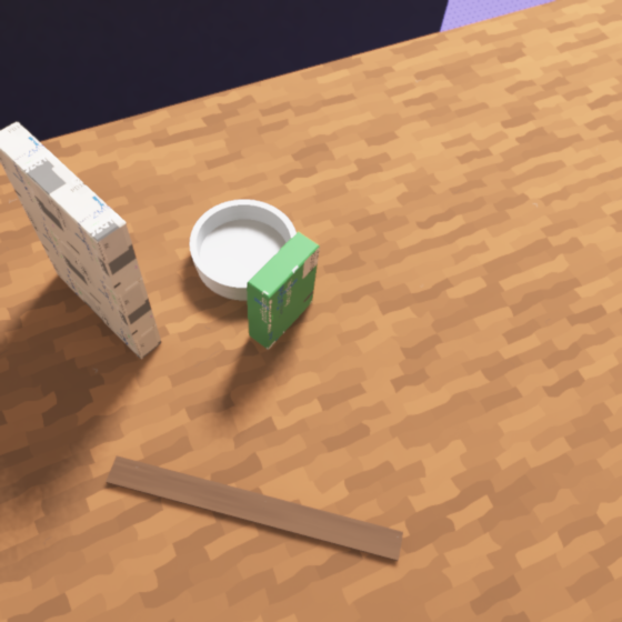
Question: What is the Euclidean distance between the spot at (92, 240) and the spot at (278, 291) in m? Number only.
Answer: 0.103

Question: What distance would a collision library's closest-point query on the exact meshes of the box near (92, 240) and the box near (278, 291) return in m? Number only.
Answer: 0.053

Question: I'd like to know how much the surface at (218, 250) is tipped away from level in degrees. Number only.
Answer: 0

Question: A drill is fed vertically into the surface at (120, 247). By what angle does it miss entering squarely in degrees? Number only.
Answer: 90

